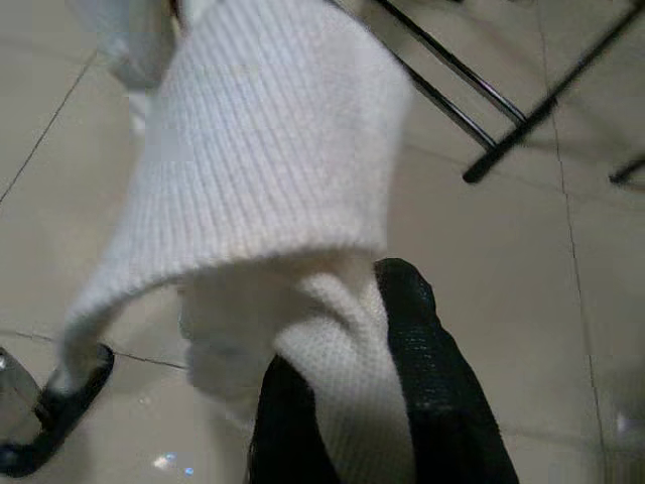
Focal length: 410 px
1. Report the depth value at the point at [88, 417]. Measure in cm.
~62.8 cm
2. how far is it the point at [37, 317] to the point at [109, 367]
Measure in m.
~0.148 m
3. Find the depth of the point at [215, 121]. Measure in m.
~0.058 m
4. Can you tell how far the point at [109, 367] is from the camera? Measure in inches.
~26.0 in
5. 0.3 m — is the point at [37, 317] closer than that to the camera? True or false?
false
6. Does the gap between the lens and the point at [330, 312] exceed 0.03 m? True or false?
true
